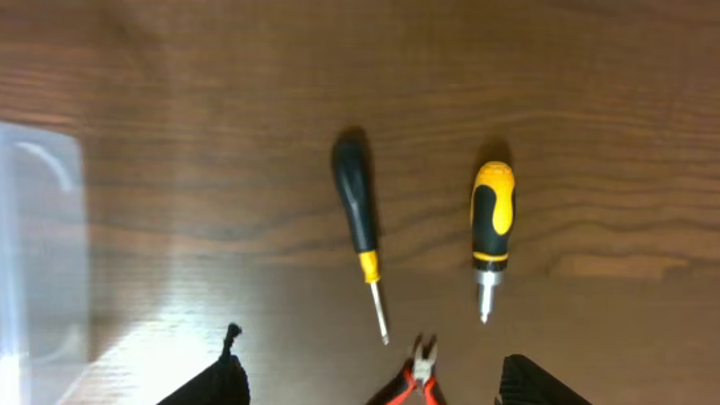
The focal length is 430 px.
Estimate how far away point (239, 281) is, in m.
0.30
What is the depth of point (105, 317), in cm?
29.1
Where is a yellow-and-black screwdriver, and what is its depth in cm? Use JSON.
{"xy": [493, 195], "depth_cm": 28.3}
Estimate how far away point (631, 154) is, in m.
0.32
